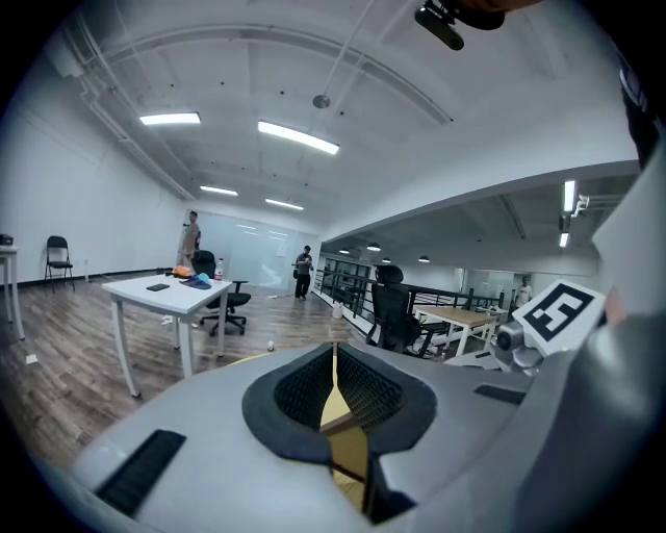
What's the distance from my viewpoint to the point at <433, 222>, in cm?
502.9 cm
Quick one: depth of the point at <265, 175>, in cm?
458.7 cm
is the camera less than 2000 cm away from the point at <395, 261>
yep
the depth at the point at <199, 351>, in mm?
1230 mm
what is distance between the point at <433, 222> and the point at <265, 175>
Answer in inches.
237.7 in
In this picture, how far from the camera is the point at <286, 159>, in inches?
143.9 in
